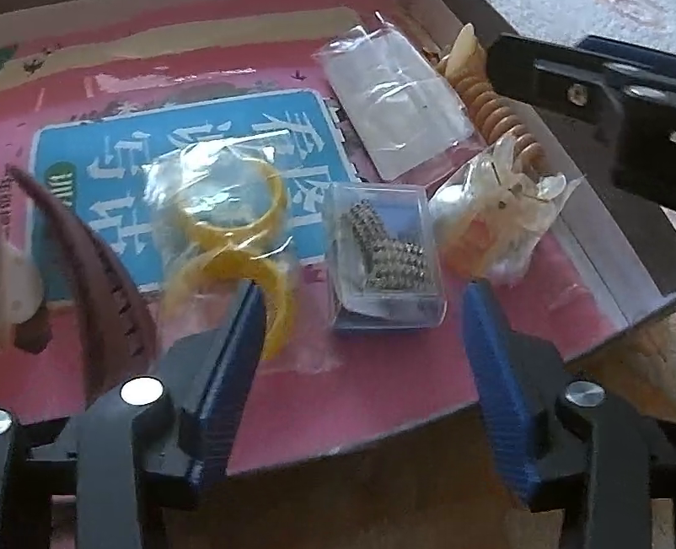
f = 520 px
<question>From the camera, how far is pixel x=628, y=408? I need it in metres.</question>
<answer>0.07 m or so.</answer>
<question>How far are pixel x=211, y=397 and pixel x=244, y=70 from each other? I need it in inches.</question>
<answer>About 7 in.</answer>
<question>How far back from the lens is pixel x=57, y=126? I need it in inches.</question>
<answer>About 7 in from the camera.</answer>
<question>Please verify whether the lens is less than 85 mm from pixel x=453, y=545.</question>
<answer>No.</answer>
